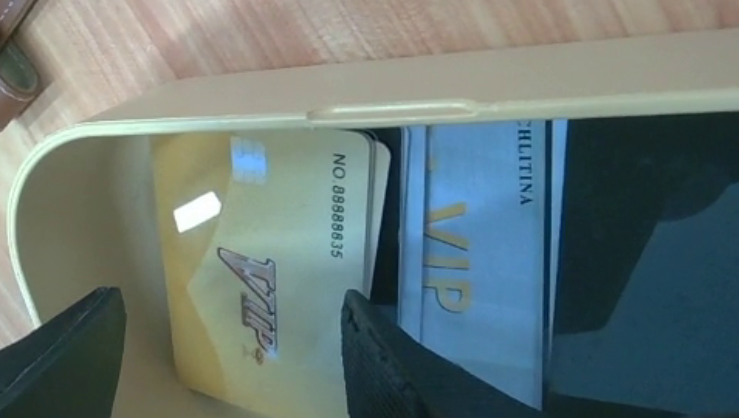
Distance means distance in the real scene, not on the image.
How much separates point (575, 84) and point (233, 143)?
7.2 cm

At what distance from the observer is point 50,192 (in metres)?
0.14

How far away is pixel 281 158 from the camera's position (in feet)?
0.46

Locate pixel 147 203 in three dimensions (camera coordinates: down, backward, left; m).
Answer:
(-0.001, -0.164, 0.057)

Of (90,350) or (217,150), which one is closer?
(90,350)

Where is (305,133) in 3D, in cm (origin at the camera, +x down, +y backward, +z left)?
(-1.5, -13.7, 1.3)

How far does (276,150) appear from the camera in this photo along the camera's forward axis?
14.1cm

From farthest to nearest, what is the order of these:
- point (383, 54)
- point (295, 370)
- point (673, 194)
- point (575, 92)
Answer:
point (295, 370), point (383, 54), point (673, 194), point (575, 92)

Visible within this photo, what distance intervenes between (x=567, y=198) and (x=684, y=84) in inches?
1.53

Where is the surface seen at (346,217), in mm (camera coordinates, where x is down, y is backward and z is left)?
(2, -142, 5)

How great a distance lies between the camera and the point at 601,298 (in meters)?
0.13

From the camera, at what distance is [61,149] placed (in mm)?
130

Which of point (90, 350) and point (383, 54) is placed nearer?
point (90, 350)

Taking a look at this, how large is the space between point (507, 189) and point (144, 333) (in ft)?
0.34

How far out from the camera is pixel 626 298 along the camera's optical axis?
0.13 m

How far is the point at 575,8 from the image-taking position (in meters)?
0.13

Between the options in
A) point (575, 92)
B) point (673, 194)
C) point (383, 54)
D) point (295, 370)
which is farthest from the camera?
point (295, 370)

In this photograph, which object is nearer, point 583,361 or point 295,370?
point 583,361

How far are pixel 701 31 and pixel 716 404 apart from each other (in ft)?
0.23

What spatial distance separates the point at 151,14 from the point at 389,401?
0.361 feet

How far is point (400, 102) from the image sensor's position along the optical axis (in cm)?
10.5

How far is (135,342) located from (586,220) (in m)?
0.11

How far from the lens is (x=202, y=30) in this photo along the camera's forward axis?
0.15 meters
